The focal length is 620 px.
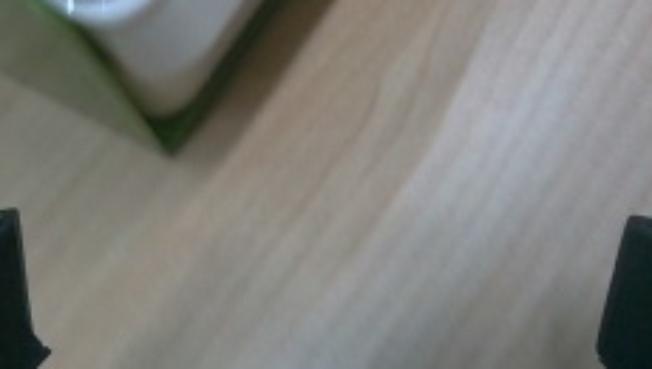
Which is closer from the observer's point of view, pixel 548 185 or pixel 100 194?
pixel 548 185

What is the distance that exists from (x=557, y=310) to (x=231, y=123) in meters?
0.10

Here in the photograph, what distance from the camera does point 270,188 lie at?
0.16 m

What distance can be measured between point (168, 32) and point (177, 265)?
0.217 feet

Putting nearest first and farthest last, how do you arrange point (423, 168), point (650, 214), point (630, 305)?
point (630, 305) → point (650, 214) → point (423, 168)

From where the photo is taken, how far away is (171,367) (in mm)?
148

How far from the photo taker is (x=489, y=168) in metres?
0.14

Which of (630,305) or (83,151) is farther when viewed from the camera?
(83,151)

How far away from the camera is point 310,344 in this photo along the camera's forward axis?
0.452ft

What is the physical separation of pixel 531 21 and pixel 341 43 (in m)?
0.05

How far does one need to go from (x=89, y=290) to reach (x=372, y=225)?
84 millimetres

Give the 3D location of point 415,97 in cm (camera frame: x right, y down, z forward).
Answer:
(2.2, -2.1, 15.9)

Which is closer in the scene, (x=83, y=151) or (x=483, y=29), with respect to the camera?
(x=483, y=29)

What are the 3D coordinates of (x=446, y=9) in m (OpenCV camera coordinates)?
(0.031, -0.046, 0.169)

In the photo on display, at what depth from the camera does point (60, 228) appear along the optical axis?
0.18m

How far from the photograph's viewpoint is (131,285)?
16.4 cm

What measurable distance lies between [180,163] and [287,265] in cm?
5.1

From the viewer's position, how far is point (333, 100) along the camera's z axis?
0.17m

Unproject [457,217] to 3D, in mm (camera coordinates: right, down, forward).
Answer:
(29, 7, 140)

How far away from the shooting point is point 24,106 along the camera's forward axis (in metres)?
0.22

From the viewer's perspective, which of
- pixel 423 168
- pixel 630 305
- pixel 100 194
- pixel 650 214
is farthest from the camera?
pixel 100 194

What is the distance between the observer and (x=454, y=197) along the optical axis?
0.468 ft
